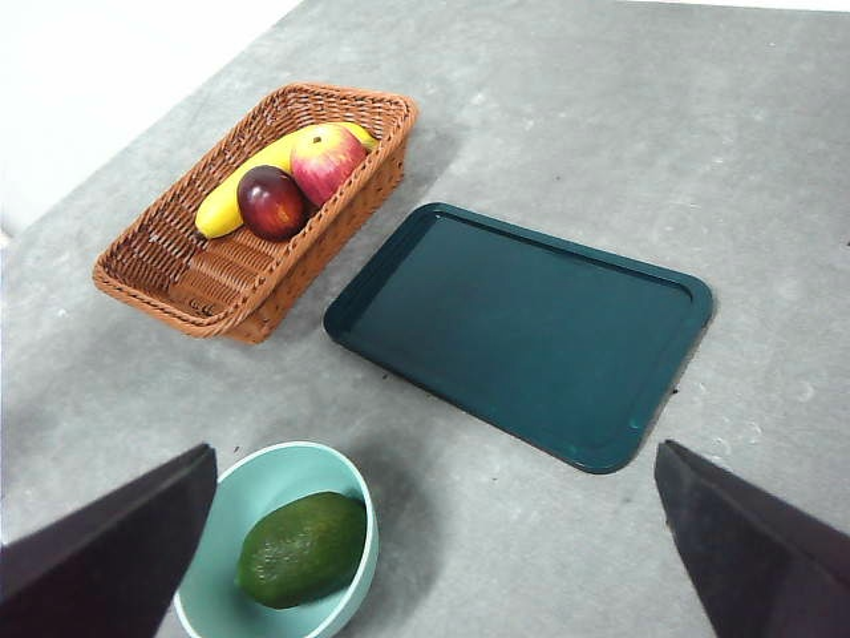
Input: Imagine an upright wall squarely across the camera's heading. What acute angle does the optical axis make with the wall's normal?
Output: 49 deg
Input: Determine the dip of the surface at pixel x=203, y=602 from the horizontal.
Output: 71 deg
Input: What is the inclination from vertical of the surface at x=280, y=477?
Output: 17 deg
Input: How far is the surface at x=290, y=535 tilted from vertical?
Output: 86 deg
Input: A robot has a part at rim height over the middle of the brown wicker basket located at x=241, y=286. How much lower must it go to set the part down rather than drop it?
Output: 5.3 centimeters
